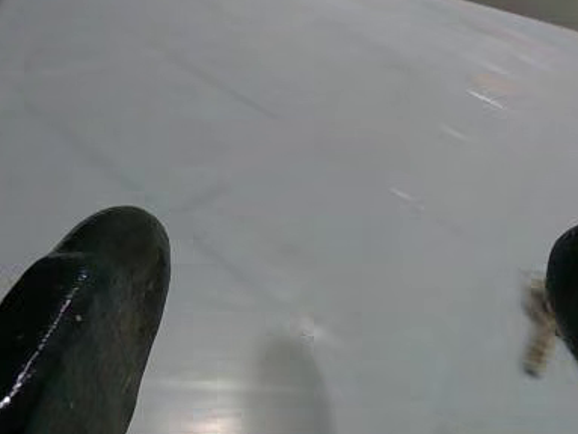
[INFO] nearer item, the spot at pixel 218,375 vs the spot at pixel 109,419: The spot at pixel 109,419.
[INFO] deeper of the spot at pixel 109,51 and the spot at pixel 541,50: The spot at pixel 541,50.
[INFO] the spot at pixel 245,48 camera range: 41 centimeters.
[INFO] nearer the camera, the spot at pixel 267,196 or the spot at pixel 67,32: The spot at pixel 267,196.
